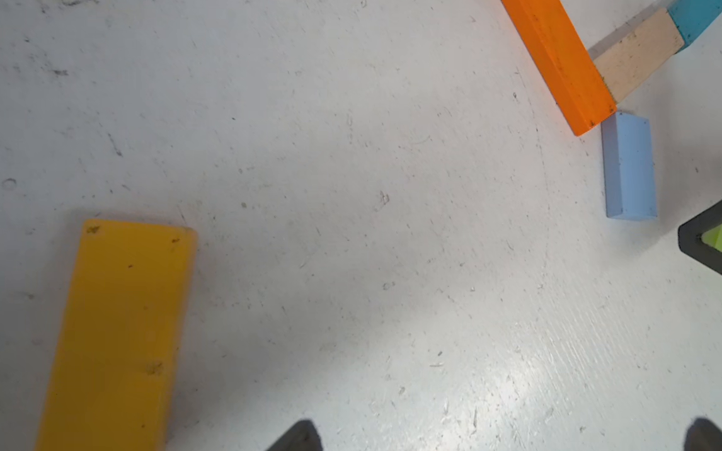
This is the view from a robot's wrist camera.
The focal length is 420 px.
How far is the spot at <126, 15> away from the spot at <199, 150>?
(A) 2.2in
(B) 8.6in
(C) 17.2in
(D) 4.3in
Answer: A
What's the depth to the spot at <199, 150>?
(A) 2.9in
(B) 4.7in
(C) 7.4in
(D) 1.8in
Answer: C
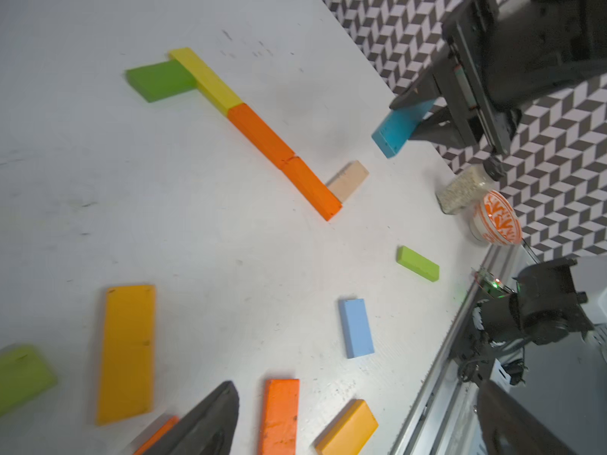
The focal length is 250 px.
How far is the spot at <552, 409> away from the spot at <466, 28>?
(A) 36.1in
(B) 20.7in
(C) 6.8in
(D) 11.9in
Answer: B
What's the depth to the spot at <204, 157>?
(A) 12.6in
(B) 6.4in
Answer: A
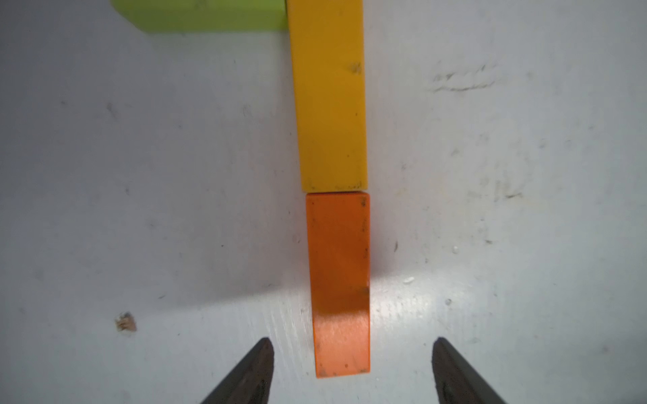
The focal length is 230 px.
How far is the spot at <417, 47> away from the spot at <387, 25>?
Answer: 0.6in.
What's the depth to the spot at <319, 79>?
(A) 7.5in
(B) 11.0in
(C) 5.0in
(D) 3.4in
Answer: D
